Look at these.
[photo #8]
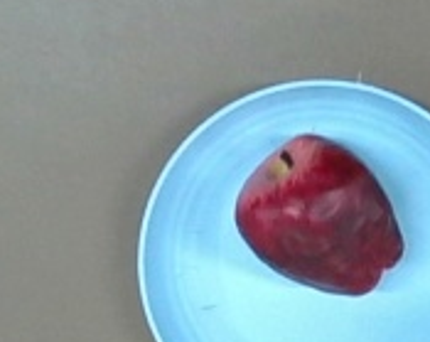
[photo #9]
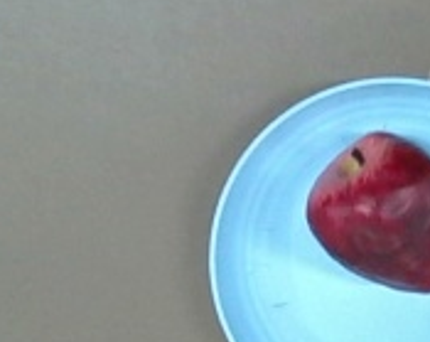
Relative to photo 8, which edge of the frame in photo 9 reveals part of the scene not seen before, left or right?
left

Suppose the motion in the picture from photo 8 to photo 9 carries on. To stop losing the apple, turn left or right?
right

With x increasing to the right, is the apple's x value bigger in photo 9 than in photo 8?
yes

